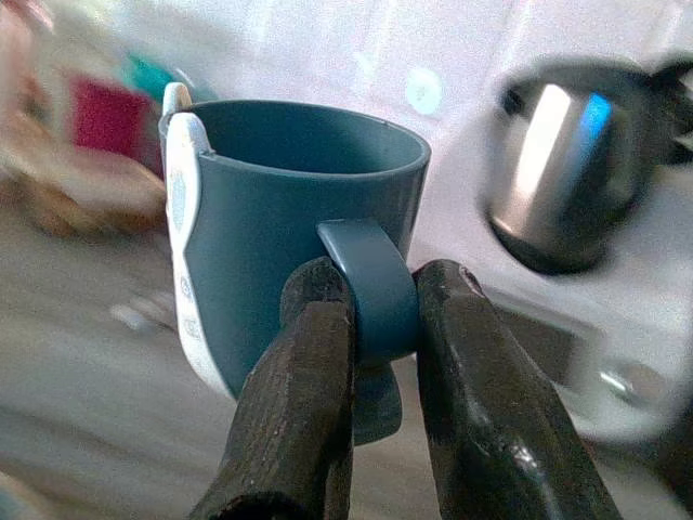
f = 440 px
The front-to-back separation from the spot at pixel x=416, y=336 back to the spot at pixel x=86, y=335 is 10.4 in.
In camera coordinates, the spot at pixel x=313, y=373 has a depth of 2.5 in.
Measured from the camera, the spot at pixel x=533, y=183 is 15.6 in away.
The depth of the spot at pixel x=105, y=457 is 10.5 in.
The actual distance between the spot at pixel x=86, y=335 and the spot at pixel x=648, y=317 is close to 18.8 in.
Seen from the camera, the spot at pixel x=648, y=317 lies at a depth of 15.2 in.
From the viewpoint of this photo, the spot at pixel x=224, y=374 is 4.9 in away.
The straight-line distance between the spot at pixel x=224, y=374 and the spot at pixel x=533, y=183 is 13.9 in.
